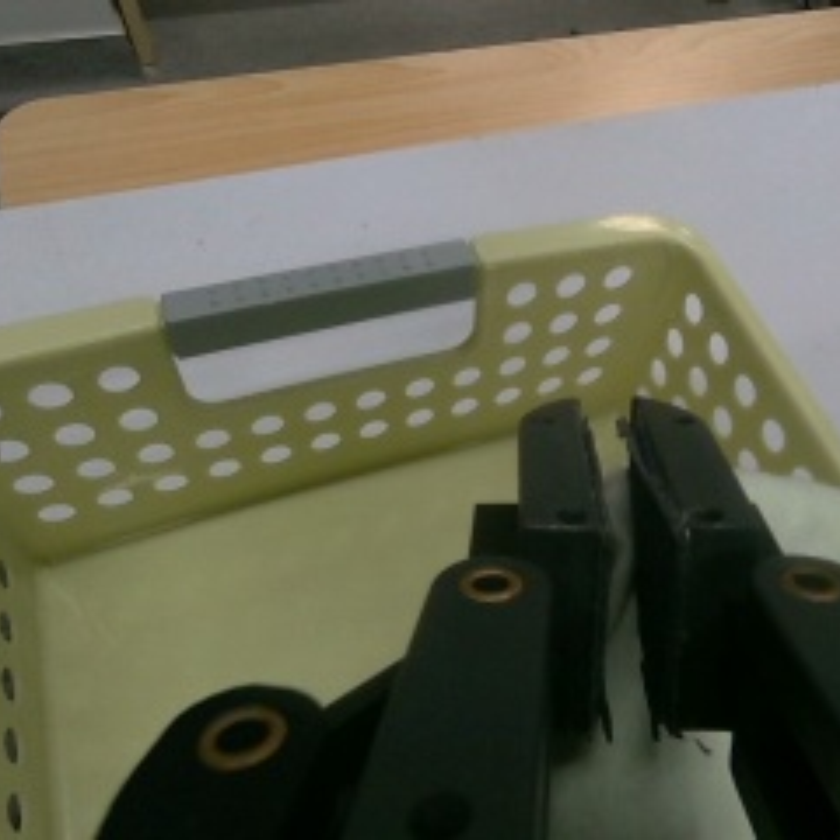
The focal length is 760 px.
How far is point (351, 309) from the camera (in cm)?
19.5
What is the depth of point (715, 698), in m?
0.08
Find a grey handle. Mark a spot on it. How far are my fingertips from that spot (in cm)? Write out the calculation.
Where the fingertips would meet: at (594, 470), depth ≈ 11.4 cm
Grey handle: at (236, 313), depth ≈ 18.2 cm
Forward = object depth - fingertip depth = 18.2 - 11.4 = 6.8 cm
Right of the fingertips ≈ -8.0 cm
Down from the fingertips ≈ -3.3 cm
Straight-line distance = √(forward² + right² + down²) = √(6.8² + (-8.0)² + (-3.3)²) = 11.0 cm
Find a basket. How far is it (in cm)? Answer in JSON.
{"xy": [103, 547], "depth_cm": 22.4}
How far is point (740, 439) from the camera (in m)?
0.21
